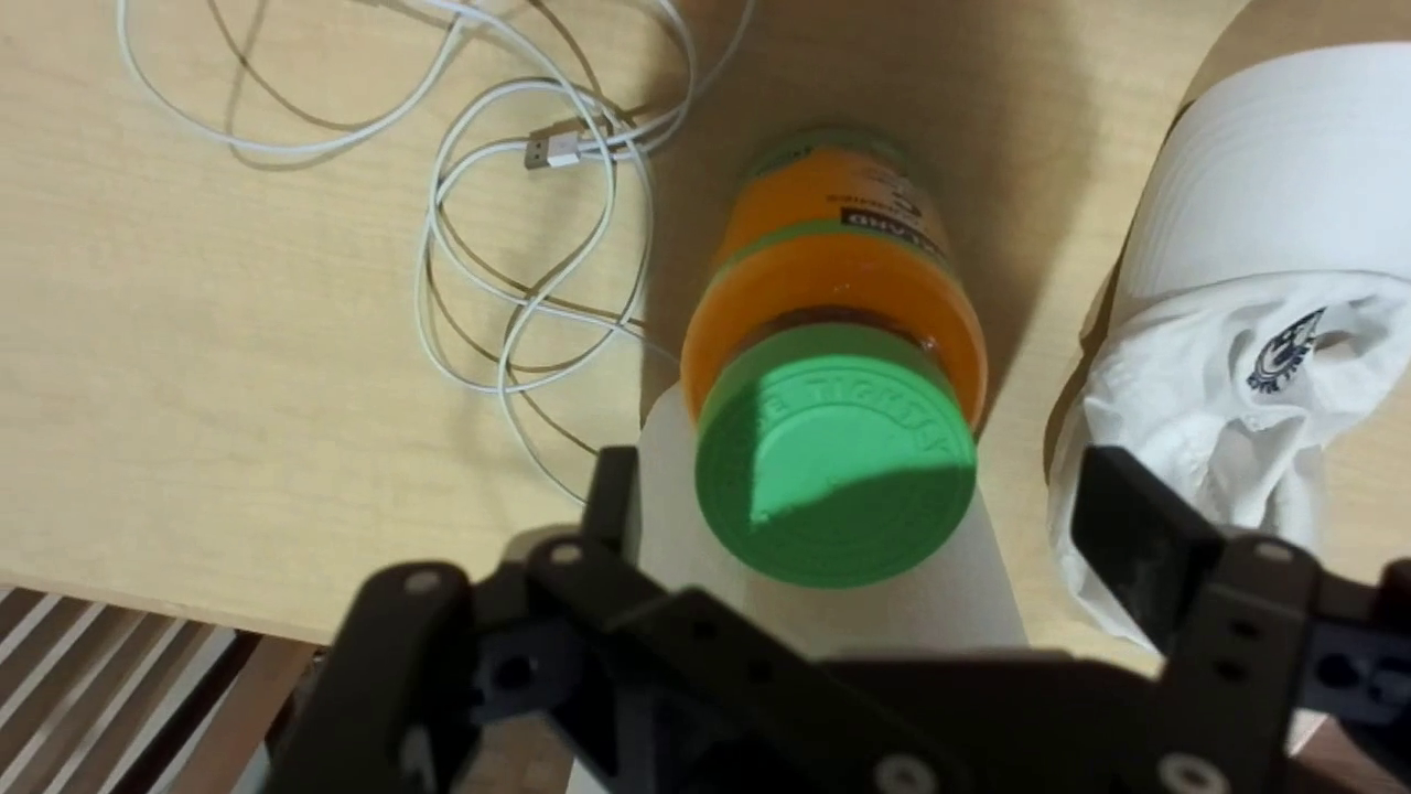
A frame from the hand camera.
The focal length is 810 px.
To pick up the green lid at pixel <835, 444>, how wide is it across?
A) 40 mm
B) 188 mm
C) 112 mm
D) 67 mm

D

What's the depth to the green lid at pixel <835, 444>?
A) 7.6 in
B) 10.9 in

A

